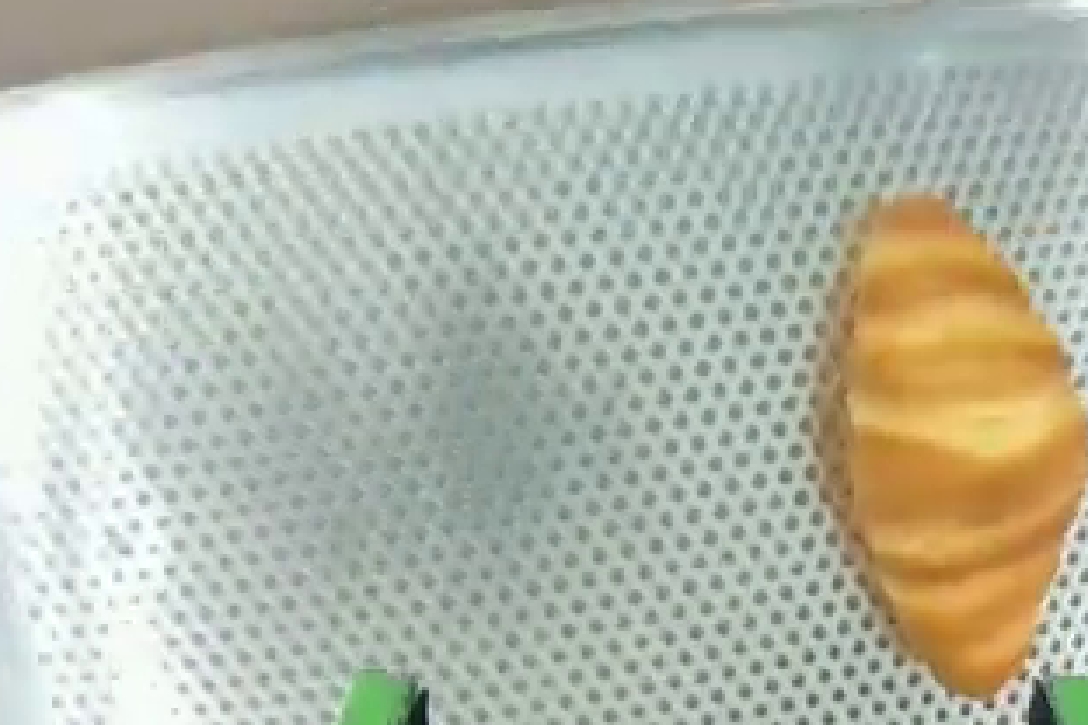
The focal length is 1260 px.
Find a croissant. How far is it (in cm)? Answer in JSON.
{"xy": [967, 433], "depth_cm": 32.4}
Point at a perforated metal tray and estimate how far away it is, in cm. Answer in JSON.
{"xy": [385, 346], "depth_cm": 34.0}
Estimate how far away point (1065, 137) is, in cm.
37.6
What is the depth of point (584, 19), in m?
0.34
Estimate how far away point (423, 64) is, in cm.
33.6
